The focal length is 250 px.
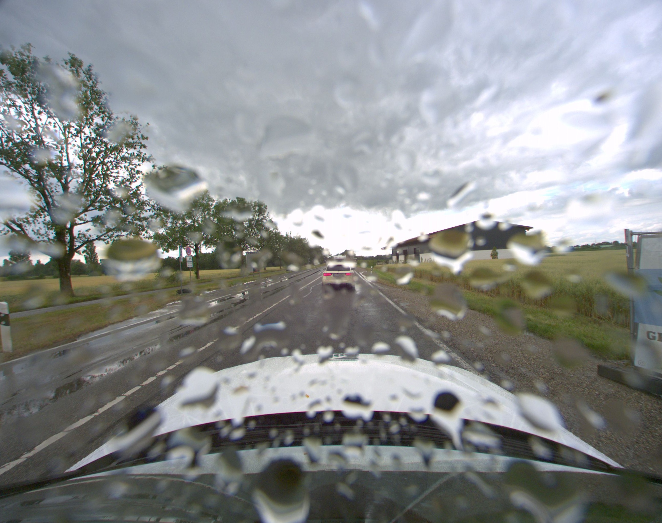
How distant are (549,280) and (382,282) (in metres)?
9.12

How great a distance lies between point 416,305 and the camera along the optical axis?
27.7 feet

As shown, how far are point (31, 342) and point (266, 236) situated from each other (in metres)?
39.3

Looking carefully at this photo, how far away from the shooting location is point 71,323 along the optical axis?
7972mm

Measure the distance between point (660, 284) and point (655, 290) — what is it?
3.1 inches

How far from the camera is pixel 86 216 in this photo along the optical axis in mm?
14633

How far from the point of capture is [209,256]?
44.3 meters

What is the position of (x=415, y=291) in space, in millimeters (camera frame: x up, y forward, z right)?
(-1536, 12196, 3924)

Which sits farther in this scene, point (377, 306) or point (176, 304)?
point (176, 304)

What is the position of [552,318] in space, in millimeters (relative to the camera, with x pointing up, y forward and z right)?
(-1546, 6602, 5779)

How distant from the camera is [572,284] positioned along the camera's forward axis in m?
7.68

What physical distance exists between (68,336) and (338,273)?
9585 millimetres

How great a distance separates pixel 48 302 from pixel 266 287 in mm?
11648

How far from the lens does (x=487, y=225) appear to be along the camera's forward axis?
61.3 meters

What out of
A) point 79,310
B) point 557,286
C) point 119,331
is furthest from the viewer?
point 79,310

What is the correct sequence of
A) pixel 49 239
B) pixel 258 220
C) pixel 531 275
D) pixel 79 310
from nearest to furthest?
pixel 531 275, pixel 79 310, pixel 49 239, pixel 258 220

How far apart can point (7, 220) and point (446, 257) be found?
66283 millimetres

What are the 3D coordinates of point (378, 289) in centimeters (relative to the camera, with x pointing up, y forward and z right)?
(-152, 1299, 224)

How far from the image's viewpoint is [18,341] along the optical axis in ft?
20.0

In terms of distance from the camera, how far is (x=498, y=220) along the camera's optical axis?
2379 inches

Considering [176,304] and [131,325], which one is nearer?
[131,325]

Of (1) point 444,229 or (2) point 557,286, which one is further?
(1) point 444,229

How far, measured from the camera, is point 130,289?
1968 cm
